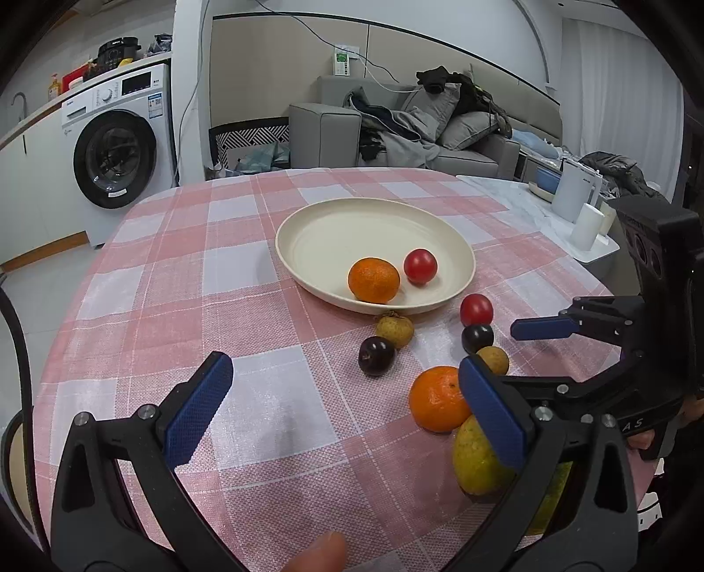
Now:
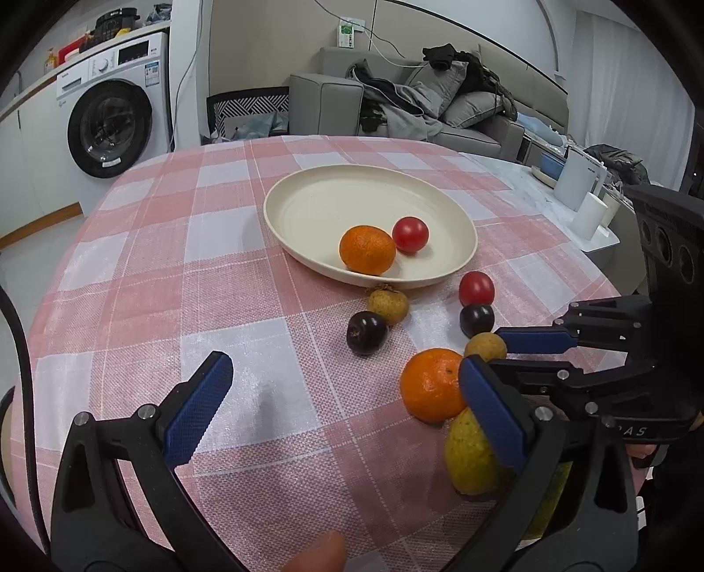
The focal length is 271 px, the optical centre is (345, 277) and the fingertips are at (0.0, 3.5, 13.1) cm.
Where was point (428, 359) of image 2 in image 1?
[433, 375]
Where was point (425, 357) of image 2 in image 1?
[430, 374]
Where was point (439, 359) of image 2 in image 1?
[443, 375]
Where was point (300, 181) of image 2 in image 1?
[308, 216]
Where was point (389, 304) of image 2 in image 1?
[396, 329]
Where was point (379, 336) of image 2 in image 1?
[388, 358]
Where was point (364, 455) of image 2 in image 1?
[379, 465]
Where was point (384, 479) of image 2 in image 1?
[398, 486]
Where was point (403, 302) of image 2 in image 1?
[408, 327]
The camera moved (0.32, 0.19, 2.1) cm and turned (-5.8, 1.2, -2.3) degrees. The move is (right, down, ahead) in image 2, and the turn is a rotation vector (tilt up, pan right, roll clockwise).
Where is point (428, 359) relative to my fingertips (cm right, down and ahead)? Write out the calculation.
Same point in image 1: (433, 375)
Lens distortion: too large to triangulate
Depth by eye ≈ 15.8 cm
Right of the camera ≈ 5.2 cm
Down from the camera ≈ 5.1 cm
Offset = (right, down, depth) - fingertips = (5.2, 5.1, 15.8) - (0.0, 3.5, 13.1) = (5.2, 1.6, 2.7) cm
If I closed now, would that point be between the fingertips? no
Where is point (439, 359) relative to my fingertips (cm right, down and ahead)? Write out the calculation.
Same point in image 1: (443, 375)
Lens distortion: too large to triangulate
Depth by eye ≈ 15.6 cm
Right of the camera ≈ 5.8 cm
Down from the camera ≈ 5.1 cm
Offset = (right, down, depth) - fingertips = (5.8, 5.1, 15.6) - (0.0, 3.5, 13.1) = (5.8, 1.6, 2.5) cm
If I closed now, would that point be between the fingertips? no
